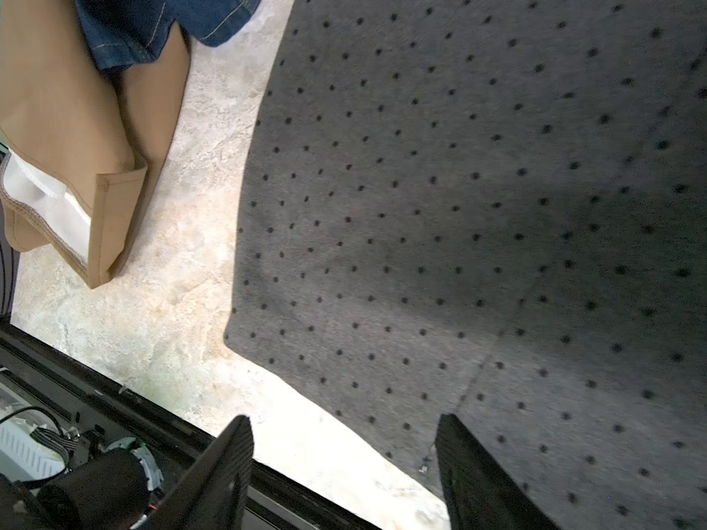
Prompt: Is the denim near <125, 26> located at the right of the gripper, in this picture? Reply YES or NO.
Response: NO

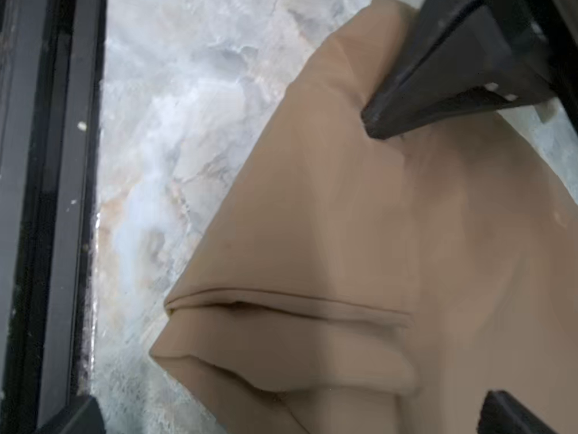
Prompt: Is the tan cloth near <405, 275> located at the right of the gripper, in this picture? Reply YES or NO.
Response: YES

